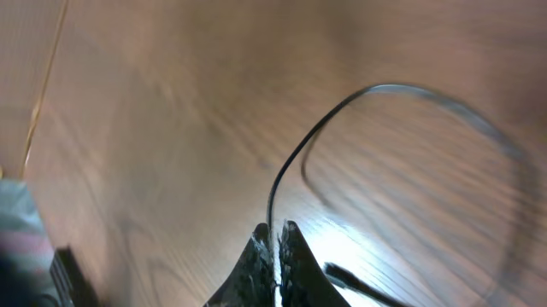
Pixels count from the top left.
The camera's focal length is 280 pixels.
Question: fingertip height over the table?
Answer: Around 14.8cm.

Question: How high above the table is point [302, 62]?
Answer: Around 0.0cm.

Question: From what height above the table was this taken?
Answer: Around 22.7cm.

